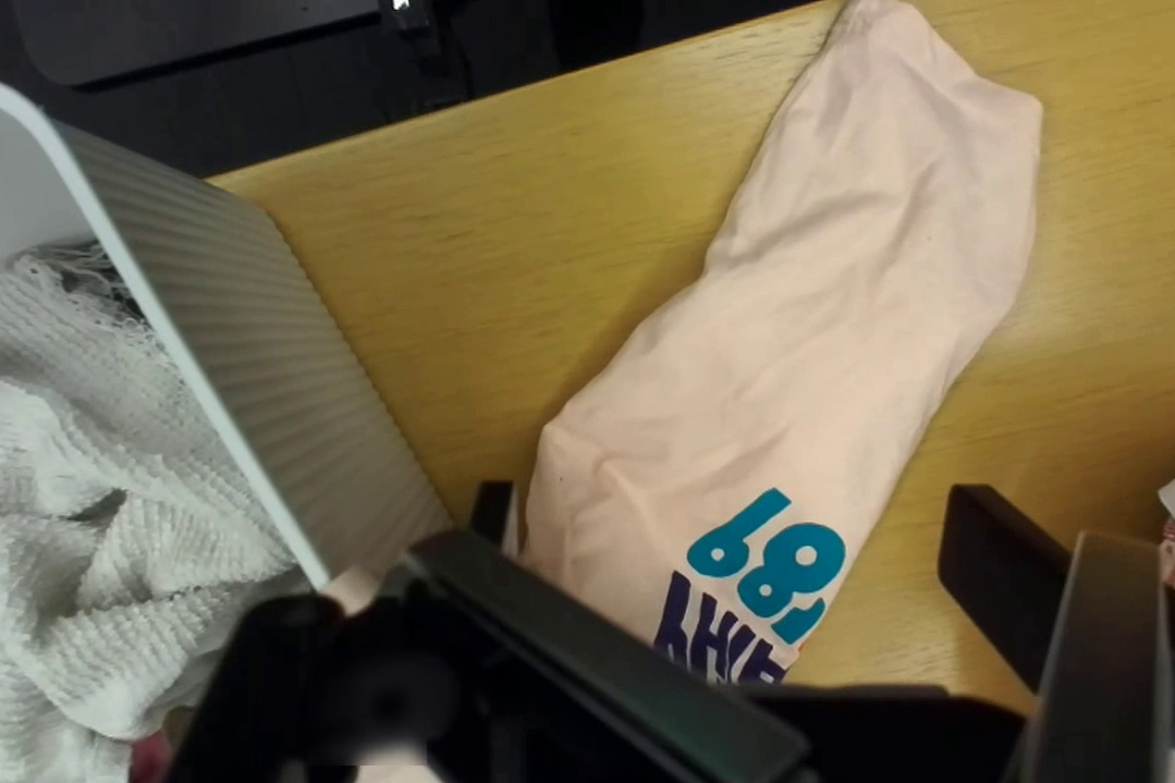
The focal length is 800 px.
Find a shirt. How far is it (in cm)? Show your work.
Position in the image: (806, 294)
Endpoints: (700, 274), (930, 418)
Span in the image = sqrt((930 - 700)**2 + (418 - 274)**2) = 271 px
Real span ~ 11.3 cm
Depth = focal length * real span / span in the image = 800 * 11.3 / 271 = 33.4 cm
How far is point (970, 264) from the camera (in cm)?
32.3
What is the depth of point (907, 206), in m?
0.324
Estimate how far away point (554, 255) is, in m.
0.354
